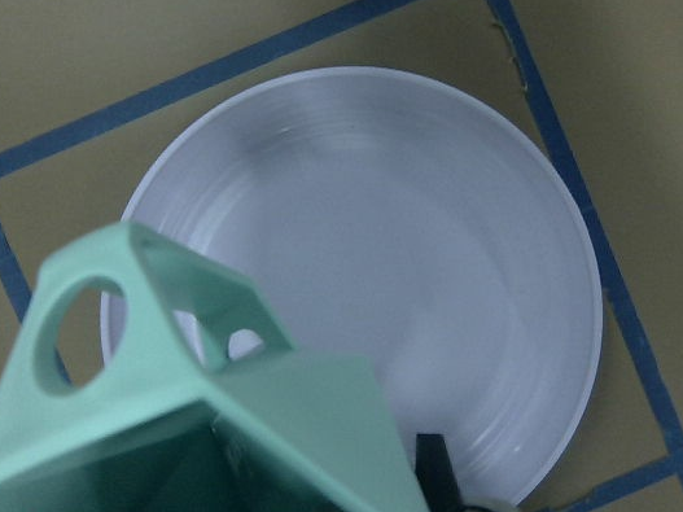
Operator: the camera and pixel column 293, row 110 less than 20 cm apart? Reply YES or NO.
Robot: NO.
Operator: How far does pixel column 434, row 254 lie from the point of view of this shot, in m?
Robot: 0.261 m.
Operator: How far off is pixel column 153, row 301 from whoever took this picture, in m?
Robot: 0.105 m.
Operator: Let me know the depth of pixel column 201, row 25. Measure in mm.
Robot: 262 mm.
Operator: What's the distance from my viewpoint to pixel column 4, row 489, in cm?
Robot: 10.4 cm.
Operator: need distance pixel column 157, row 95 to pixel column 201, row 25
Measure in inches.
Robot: 1.4 in.
